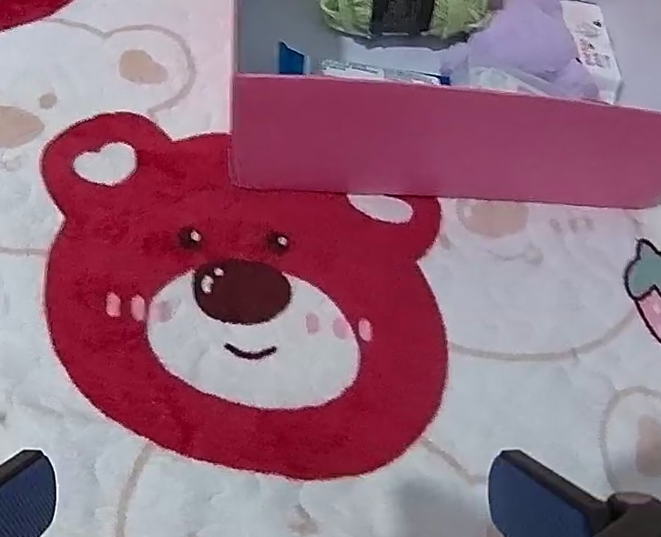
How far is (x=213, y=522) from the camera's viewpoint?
311 millimetres

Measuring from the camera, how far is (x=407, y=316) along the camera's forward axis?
382 mm

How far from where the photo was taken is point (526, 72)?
43.7 centimetres

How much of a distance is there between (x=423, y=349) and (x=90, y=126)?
24.8 cm

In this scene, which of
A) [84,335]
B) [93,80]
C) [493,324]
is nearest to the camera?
[84,335]

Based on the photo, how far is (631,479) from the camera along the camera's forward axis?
0.349m

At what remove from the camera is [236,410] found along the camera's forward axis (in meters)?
0.341

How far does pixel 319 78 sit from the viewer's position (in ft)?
1.015

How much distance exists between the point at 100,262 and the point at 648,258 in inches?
13.60

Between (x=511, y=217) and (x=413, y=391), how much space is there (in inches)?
5.28

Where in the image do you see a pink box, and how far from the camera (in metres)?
(467, 137), 0.356 metres

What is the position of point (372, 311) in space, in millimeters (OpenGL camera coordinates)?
(24, -24, -380)

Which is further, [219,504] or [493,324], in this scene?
[493,324]

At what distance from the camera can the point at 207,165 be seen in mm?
407

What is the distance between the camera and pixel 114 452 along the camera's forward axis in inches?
12.54

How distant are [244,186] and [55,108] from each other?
141 mm

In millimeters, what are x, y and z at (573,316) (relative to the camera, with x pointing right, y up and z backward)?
(148, -28, -395)

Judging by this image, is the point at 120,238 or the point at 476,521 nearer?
the point at 476,521
